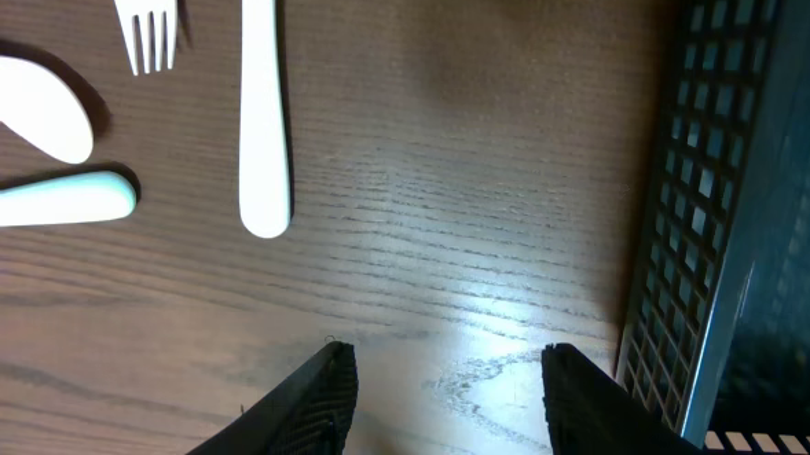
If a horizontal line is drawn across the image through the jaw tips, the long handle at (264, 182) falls above it.
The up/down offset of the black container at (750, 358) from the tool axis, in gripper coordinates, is 85 mm down.
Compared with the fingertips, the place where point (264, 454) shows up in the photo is lower.
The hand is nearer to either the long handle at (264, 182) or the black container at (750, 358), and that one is the long handle.
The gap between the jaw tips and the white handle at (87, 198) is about 191 mm.
